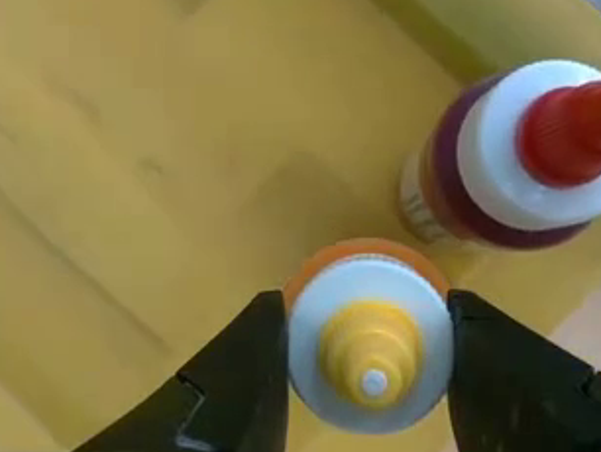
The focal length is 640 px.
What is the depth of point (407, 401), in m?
0.094
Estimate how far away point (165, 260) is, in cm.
20.0
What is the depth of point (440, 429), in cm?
19.3
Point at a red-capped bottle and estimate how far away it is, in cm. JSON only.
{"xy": [539, 160], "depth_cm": 10.3}
